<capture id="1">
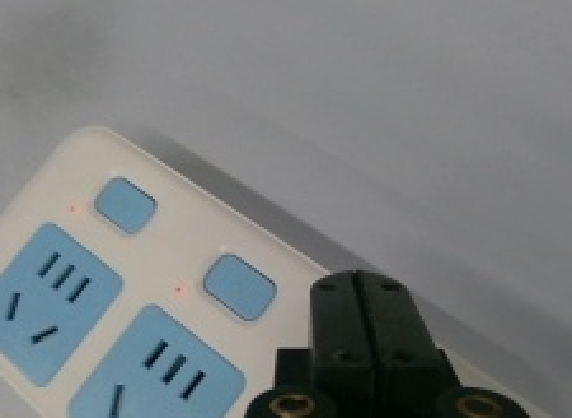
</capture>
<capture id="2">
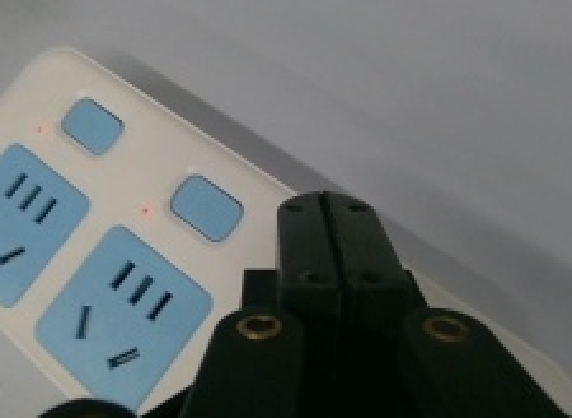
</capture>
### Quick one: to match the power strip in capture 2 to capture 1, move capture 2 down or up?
Down.

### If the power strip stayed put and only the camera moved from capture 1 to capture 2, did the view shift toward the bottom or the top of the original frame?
The bottom.

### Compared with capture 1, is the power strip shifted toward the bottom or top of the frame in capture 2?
Top.

